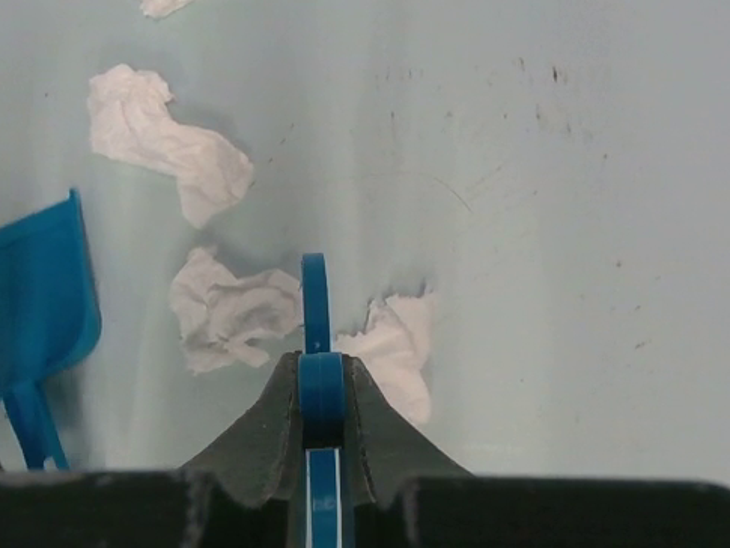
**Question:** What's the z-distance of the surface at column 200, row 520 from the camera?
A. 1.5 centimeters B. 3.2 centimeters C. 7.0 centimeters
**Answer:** B

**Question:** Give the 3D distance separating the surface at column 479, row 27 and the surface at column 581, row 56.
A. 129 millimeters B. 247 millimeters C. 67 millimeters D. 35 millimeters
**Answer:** C

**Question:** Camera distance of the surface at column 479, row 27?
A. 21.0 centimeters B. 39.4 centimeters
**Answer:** B

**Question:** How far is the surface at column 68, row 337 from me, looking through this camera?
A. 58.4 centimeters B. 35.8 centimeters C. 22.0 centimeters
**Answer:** B

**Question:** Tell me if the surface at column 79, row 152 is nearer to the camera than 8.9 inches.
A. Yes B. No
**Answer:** B

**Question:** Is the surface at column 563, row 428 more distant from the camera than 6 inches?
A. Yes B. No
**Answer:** A

